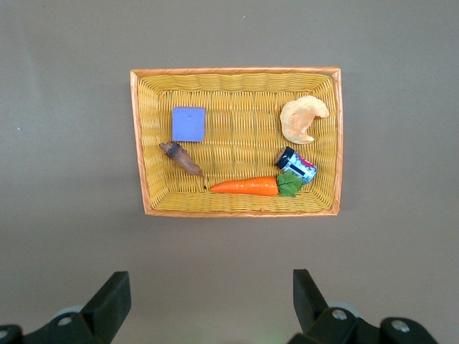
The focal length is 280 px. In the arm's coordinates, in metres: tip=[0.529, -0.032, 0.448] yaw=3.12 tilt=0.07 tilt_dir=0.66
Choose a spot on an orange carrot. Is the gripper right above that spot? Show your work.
Orange carrot: at (262, 185)
Where the gripper would land: (234, 168)
Gap right in the picture: about 0.057 m
Gap up in the picture: about -0.034 m
Picture right, in the arm's axes = (cos(yaw), sin(yaw)) = (cos(3.12), sin(3.12)) = (-1.000, 0.022)
Picture up, in the arm's axes = (-sin(yaw), cos(yaw)) = (-0.022, -1.000)
Move = gap right * picture right + gap up * picture up = 0.057 * (-1.000, 0.022) + (-0.034) * (-0.022, -1.000) = (-0.056, 0.035) m
Target = tip + move = (0.529, -0.032) + (-0.056, 0.035) = (0.473, 0.003) m
Distance to move = sqrt((-0.056)^2 + 0.035^2) = 0.066 m
Lined up (within 0.02 m)? 0.066 >= 0.02, so no
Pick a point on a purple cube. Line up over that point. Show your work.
Purple cube: at (188, 120)
Where the gripper would land: (234, 168)
Gap right in the picture: about -0.085 m
Gap up in the picture: about 0.102 m
Picture right, in the arm's axes = (cos(yaw), sin(yaw)) = (cos(3.12), sin(3.12)) = (-1.000, 0.022)
Picture up, in the arm's axes = (-sin(yaw), cos(yaw)) = (-0.022, -1.000)
Move = gap right * picture right + gap up * picture up = -0.085 * (-1.000, 0.022) + 0.102 * (-0.022, -1.000) = (0.083, -0.104) m
Target = tip + move = (0.529, -0.032) + (0.083, -0.104) = (0.612, -0.136) m
Distance to move = sqrt(0.083^2 + (-0.104)^2) = 0.133 m
Lined up before moving (within 0.02 m)? 0.133 >= 0.02, so no
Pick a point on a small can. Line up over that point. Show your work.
Small can: at (289, 160)
Where the gripper would land: (234, 168)
Gap right in the picture: about 0.110 m
Gap up in the picture: about 0.020 m
Picture right, in the arm's axes = (cos(yaw), sin(yaw)) = (cos(3.12), sin(3.12)) = (-1.000, 0.022)
Picture up, in the arm's axes = (-sin(yaw), cos(yaw)) = (-0.022, -1.000)
Move = gap right * picture right + gap up * picture up = 0.110 * (-1.000, 0.022) + 0.020 * (-0.022, -1.000) = (-0.110, -0.018) m
Target = tip + move = (0.529, -0.032) + (-0.110, -0.018) = (0.419, -0.050) m
Distance to move = sqrt((-0.110)^2 + (-0.018)^2) = 0.111 m
Lined up before moving (within 0.02 m)? 0.111 >= 0.02, so no
